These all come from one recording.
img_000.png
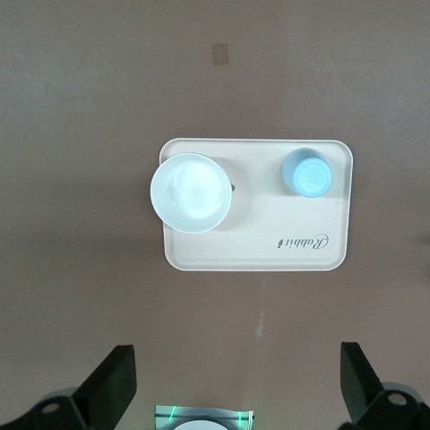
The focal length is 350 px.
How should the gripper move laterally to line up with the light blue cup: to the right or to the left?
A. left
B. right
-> B
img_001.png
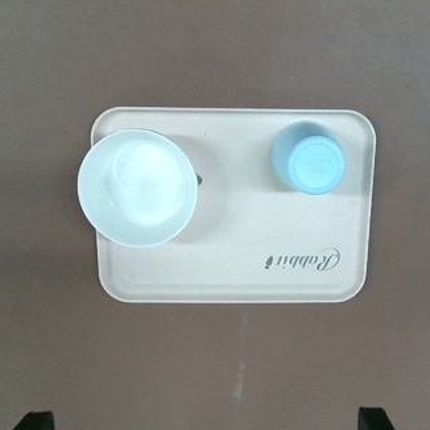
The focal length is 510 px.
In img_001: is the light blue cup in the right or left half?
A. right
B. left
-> A
